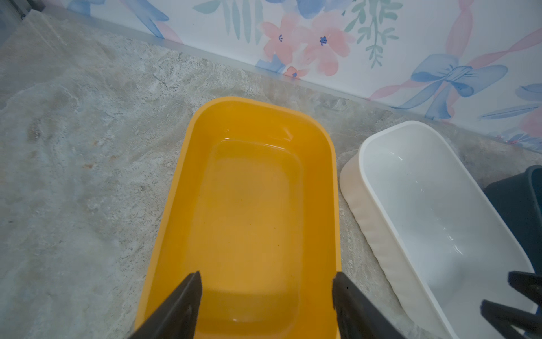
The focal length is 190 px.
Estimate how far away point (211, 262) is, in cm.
21.5
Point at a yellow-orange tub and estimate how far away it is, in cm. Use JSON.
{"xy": [251, 188], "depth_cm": 25.2}
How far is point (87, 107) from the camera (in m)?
0.24
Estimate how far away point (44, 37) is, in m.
0.26
